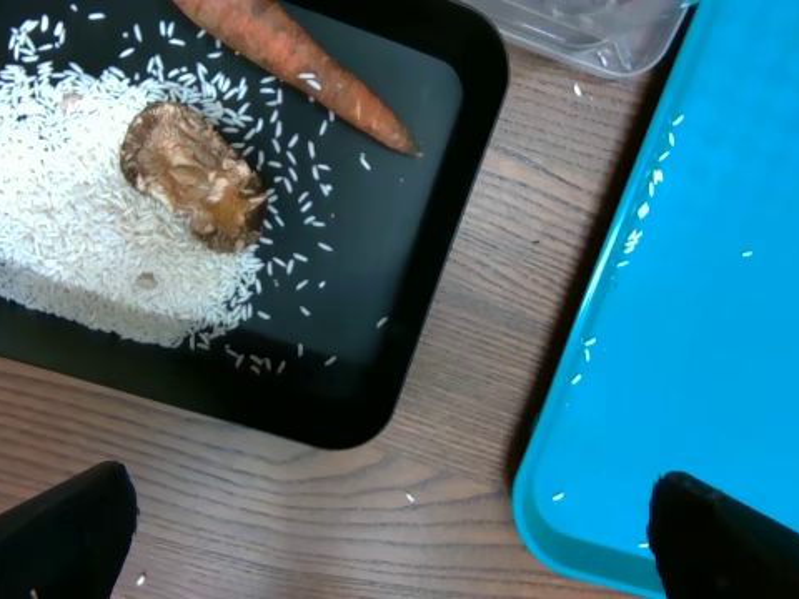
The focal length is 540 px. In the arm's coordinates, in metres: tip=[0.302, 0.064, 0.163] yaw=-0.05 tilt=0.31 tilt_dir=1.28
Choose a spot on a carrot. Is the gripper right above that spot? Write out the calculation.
Carrot: pixel (253, 25)
Where the gripper would land: (365, 318)
Error right in the image ≈ -0.046 m
Error up in the image ≈ 0.124 m
Image right, in the arm's axes = (cos(yaw), sin(yaw)) = (cos(-0.05), sin(-0.05)) = (0.999, -0.050)
Image up, in the arm's axes = (-sin(yaw), cos(yaw)) = (0.050, 0.999)
Move = error right × image right + error up × image up = -0.046 × (0.999, -0.050) + 0.124 × (0.050, 0.999) = (-0.040, 0.126) m
Goal = tip + move = (0.302, 0.064) + (-0.040, 0.126) = (0.262, 0.190) m
Distance to move = √((-0.040)² + 0.126²) = 0.132 m
Lined up (within 0.02 m)? 0.132 ≥ 0.02, so no
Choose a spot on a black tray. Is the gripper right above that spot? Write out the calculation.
Black tray: pixel (420, 47)
Where the gripper would land: (365, 318)
Error right in the image ≈ 0.023 m
Error up in the image ≈ 0.123 m
Image right, in the arm's axes = (cos(yaw), sin(yaw)) = (cos(-0.05), sin(-0.05)) = (0.999, -0.050)
Image up, in the arm's axes = (-sin(yaw), cos(yaw)) = (0.050, 0.999)
Move = error right × image right + error up × image up = 0.023 × (0.999, -0.050) + 0.123 × (0.050, 0.999) = (0.029, 0.122) m
Goal = tip + move = (0.302, 0.064) + (0.029, 0.122) = (0.331, 0.186) m
Distance to move = √(0.029² + 0.122²) = 0.125 m
Lined up (within 0.02 m)? 0.125 ≥ 0.02, so no
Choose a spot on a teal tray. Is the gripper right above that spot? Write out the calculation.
Teal tray: pixel (738, 380)
Where the gripper would land: (365, 318)
Error right in the image ≈ 0.195 m
Error up in the image ≈ -0.033 m
Image right, in the arm's axes = (cos(yaw), sin(yaw)) = (cos(-0.05), sin(-0.05)) = (0.999, -0.050)
Image up, in the arm's axes = (-sin(yaw), cos(yaw)) = (0.050, 0.999)
Move = error right × image right + error up × image up = 0.195 × (0.999, -0.050) + (-0.033) × (0.050, 0.999) = (0.193, -0.043) m
Goal = tip + move = (0.302, 0.064) + (0.193, -0.043) = (0.495, 0.021) m
Distance to move = √(0.193² + (-0.043)²) = 0.198 m
Lined up (within 0.02 m)? 0.198 ≥ 0.02, so no
